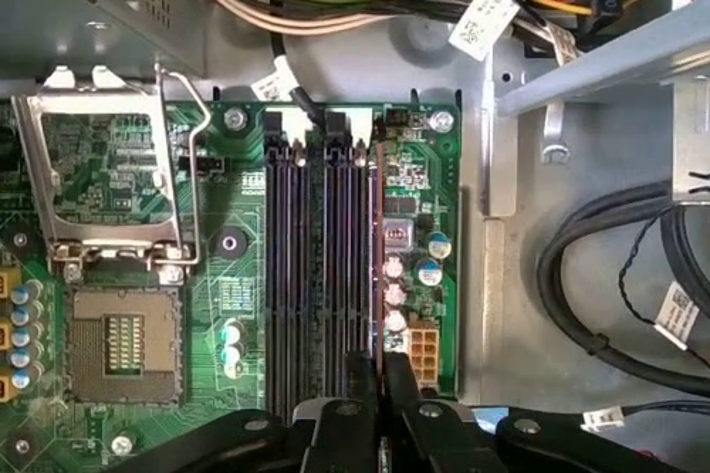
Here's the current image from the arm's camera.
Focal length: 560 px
to get centred horizontally in the frame, the green board at [226, 318] needs to go right.
The green board at [226, 318] reaches the open square socket at [127, 345] after moving, by the camera's directions, 3.6cm left, 1.0cm down and 0.0cm back.
